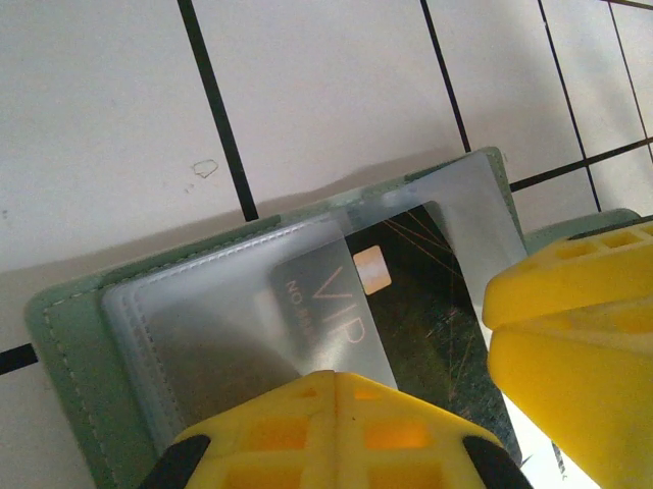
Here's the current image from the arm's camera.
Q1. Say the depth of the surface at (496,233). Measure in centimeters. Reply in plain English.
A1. The camera is 14.5 cm from the surface at (496,233).

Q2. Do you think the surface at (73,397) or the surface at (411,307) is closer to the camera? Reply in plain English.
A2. The surface at (73,397).

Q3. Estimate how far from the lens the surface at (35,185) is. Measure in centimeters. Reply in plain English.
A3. It's 8.2 cm away.

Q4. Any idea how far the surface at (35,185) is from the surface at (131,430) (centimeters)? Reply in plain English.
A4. 5.4 cm

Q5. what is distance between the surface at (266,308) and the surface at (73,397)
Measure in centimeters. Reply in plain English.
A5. Just about 4.2 cm.

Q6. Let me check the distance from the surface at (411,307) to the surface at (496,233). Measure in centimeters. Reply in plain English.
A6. The distance is about 5.6 cm.

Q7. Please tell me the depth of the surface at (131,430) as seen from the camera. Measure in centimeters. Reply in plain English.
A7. Depth: 8.2 cm.

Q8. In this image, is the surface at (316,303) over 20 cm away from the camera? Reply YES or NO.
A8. NO.

